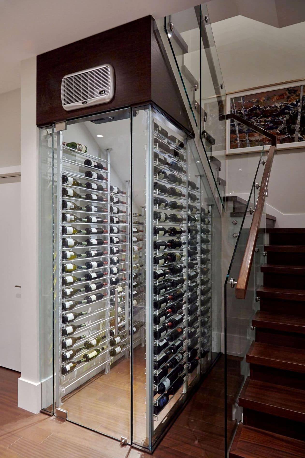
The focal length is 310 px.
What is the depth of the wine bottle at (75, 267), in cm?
240.0
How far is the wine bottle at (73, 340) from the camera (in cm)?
238.7
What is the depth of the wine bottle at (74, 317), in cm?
239.6
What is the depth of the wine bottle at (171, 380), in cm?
234.8
